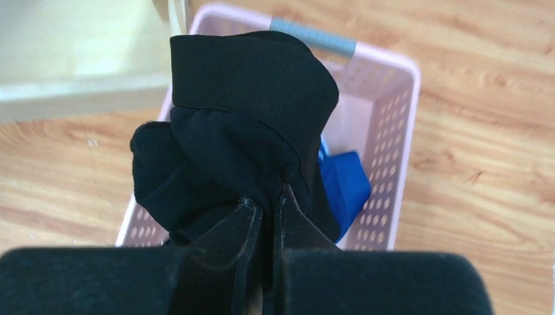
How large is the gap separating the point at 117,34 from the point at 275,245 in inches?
14.16

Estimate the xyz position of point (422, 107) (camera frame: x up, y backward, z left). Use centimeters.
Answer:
(5.9, -37.9, -17.1)

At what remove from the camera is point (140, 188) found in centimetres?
13.6

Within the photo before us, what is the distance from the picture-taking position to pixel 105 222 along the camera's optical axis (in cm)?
32.7

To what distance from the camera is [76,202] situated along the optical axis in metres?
0.328

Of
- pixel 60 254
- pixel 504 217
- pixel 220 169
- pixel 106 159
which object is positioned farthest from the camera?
pixel 504 217

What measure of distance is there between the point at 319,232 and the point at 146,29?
1.155ft

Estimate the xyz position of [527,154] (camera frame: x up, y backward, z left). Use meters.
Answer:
(0.004, -0.381, -0.299)

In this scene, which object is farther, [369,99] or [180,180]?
[369,99]

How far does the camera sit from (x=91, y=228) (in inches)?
12.80

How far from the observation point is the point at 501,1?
0.415 m

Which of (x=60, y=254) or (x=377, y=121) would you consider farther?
(x=377, y=121)

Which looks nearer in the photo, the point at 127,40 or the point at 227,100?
the point at 227,100

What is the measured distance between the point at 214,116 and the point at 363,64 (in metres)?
0.219

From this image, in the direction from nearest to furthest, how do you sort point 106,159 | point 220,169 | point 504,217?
point 220,169, point 106,159, point 504,217

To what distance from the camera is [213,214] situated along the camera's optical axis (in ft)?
0.426

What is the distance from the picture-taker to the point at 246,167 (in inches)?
4.93

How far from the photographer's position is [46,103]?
1.006 feet

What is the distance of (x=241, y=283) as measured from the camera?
0.191ft

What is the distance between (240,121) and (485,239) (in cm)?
35.3

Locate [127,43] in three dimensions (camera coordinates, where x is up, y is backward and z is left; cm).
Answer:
(12.4, -35.6, 16.3)

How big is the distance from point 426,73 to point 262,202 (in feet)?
1.142

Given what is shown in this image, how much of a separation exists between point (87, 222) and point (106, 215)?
0.061ft
